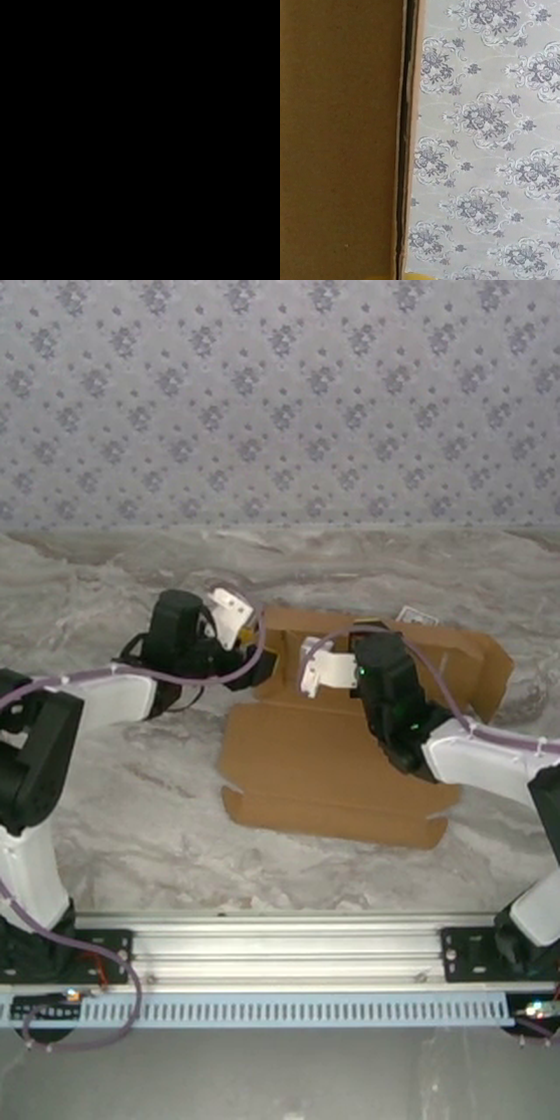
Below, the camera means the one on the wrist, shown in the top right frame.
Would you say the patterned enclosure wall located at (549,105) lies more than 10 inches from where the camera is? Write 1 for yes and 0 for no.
1

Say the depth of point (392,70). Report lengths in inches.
4.2 inches

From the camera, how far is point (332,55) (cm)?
10.8 centimetres

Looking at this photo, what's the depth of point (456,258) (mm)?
520 millimetres

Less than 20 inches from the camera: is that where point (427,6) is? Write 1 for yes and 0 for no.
1

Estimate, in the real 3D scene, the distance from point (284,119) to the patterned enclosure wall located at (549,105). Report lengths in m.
0.368 metres

